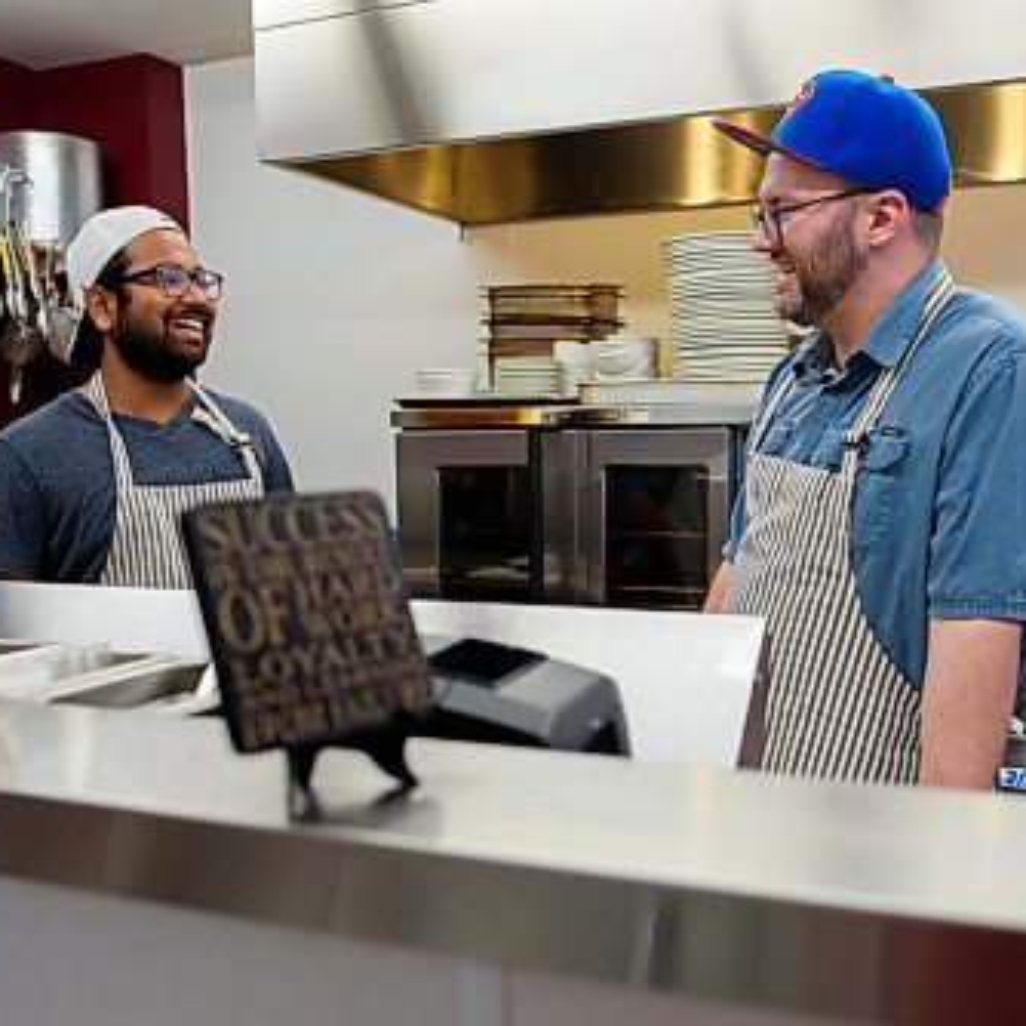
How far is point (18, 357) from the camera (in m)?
4.055
